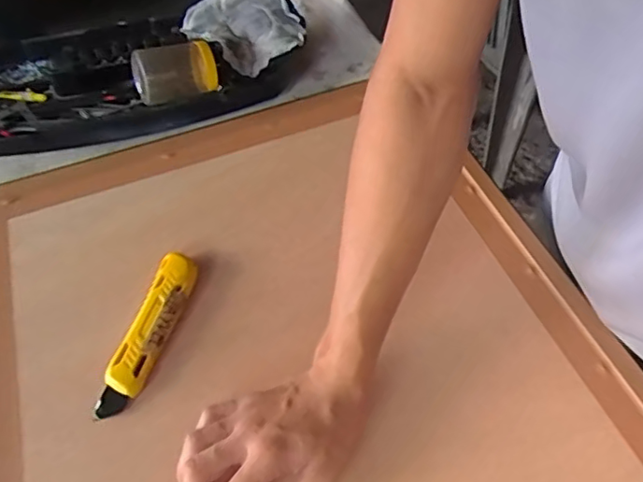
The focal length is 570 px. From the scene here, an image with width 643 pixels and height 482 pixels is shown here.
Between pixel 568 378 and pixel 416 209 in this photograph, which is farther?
pixel 568 378

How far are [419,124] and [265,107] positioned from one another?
347 millimetres

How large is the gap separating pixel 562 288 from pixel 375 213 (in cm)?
21.5

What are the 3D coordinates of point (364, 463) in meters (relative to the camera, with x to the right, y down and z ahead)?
(0.032, 0.165, 0.428)

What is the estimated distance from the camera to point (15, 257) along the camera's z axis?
22.01 inches

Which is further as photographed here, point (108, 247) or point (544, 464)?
point (108, 247)

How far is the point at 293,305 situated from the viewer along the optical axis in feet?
1.714

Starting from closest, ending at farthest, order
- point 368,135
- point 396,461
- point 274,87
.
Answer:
point 368,135
point 396,461
point 274,87

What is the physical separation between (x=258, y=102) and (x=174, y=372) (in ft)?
1.109

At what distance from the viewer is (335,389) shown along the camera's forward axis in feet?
1.356

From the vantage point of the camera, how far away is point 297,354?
0.491 metres

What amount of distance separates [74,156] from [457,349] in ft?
1.520

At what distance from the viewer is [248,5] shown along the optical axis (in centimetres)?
73.8

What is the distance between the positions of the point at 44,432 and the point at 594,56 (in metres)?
0.456

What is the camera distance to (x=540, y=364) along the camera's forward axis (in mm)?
465

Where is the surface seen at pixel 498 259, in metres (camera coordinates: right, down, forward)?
(0.165, 0.017, 0.523)

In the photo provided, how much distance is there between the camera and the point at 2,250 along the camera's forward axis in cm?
58.0

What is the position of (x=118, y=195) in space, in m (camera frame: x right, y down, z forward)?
(-0.211, -0.048, 0.622)

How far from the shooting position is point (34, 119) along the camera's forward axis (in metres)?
0.683

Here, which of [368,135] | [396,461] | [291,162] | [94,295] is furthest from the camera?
[291,162]

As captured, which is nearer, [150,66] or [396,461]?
[396,461]

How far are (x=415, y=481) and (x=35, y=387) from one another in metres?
0.309

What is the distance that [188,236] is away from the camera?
1.913 feet
